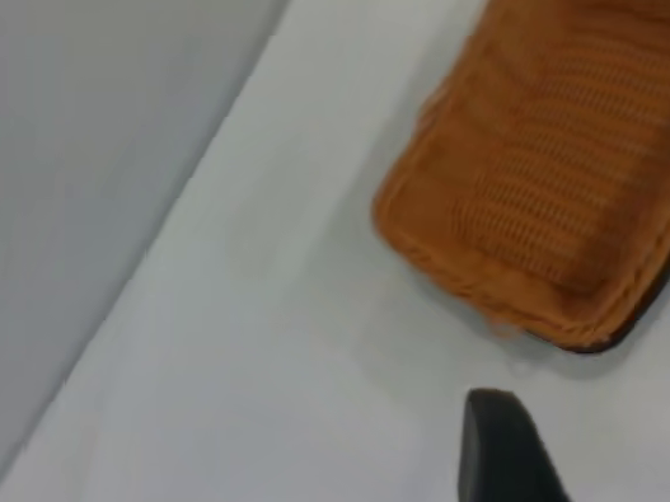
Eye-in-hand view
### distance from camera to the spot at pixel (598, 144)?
I'd estimate 58.2 centimetres.

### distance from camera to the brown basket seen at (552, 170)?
I'd estimate 58.9 centimetres.

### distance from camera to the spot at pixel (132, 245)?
I'd estimate 82.4 centimetres.

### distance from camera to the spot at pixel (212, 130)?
I'd estimate 84.2 centimetres.

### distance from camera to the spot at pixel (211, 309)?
I'd estimate 76.0 centimetres.

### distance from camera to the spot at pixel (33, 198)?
I'd estimate 70.4 centimetres.

